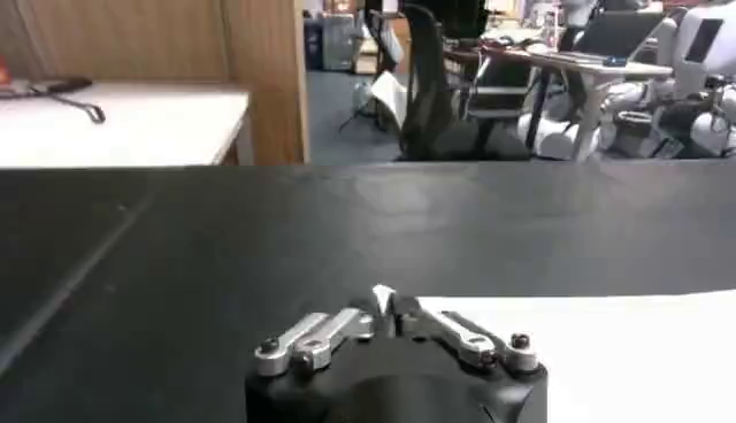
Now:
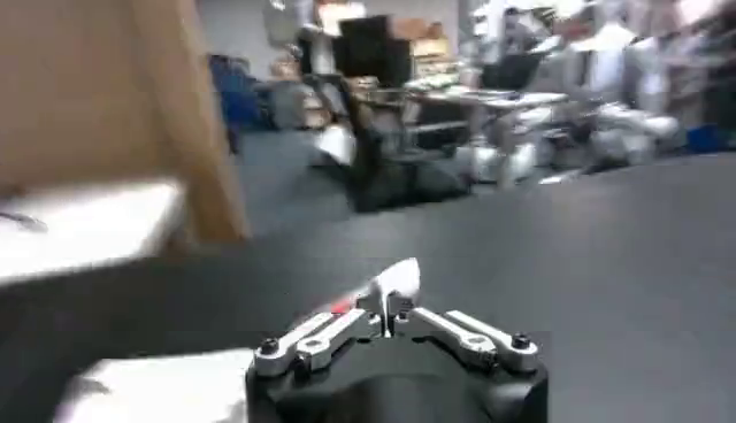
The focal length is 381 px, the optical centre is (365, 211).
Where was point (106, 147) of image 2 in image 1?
[170, 46]
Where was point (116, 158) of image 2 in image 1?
[180, 60]
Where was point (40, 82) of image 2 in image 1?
out of view
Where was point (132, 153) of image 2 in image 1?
[197, 57]
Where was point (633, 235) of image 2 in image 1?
out of view
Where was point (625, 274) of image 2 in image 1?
out of view
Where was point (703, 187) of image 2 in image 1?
out of view
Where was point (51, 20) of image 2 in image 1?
out of view
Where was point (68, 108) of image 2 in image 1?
out of view
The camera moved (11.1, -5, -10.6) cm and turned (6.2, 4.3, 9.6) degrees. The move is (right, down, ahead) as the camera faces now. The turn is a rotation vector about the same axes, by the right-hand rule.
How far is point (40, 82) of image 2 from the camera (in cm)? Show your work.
Same point in image 1: out of view, so can't triangulate
Estimated depth: about 107.7 cm
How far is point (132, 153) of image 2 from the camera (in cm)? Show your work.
Same point in image 1: (197, 57)
Lens distortion: small
Without the rotation = (197, 57) rotated by (-6.2, -4.3, -9.6) degrees = (148, 130)
Shift in y = 130 - 153 = -23 px
Pixels from centre = 130 - 211 = -81 px
Depth = (focal length * move down - pixels from centre * move ahead) / shift = (381 * (-5) - (-81) * (-10.6)) / (-23) = (-1905 - 858.6) / (-23) = -2763.6 / (-23) = 120.2 cm
